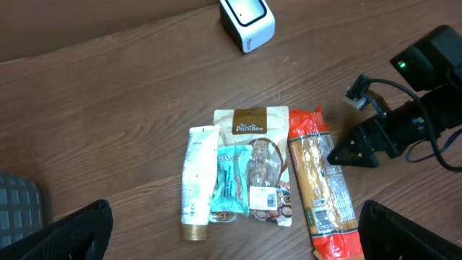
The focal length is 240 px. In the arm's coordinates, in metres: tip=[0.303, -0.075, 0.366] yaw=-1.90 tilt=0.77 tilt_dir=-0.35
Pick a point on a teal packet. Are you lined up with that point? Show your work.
Teal packet: pixel (229, 198)
Going straight down, the gripper lands at: (227, 207)
Gap right in the picture: about 0.004 m
Gap up in the picture: about 0.014 m
Picture right, in the arm's axes = (cos(yaw), sin(yaw)) = (cos(-1.90), sin(-1.90)) = (-0.323, -0.946)
Picture up, in the arm's axes = (-sin(yaw), cos(yaw)) = (0.946, -0.323)
Move = gap right * picture right + gap up * picture up = 0.004 * (-0.323, -0.946) + 0.014 * (0.946, -0.323) = (0.012, -0.008) m
Goal = tip + move = (0.303, -0.075) + (0.012, -0.008) = (0.315, -0.083) m
Distance to move = sqrt(0.012^2 + (-0.008)^2) = 0.014 m
Lined up (within 0.02 m)? 0.014 < 0.02, so yes
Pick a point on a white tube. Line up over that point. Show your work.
White tube: pixel (199, 167)
Going straight down, the gripper lands at: (227, 207)
Gap right in the picture: about -0.054 m
Gap up in the picture: about 0.072 m
Picture right, in the arm's axes = (cos(yaw), sin(yaw)) = (cos(-1.90), sin(-1.90)) = (-0.323, -0.946)
Picture up, in the arm's axes = (-sin(yaw), cos(yaw)) = (0.946, -0.323)
Move = gap right * picture right + gap up * picture up = -0.054 * (-0.323, -0.946) + 0.072 * (0.946, -0.323) = (0.086, 0.028) m
Goal = tip + move = (0.303, -0.075) + (0.086, 0.028) = (0.389, -0.047) m
Distance to move = sqrt(0.086^2 + 0.028^2) = 0.090 m
Lined up before the move (within 0.02 m)? 0.090 >= 0.02, so no
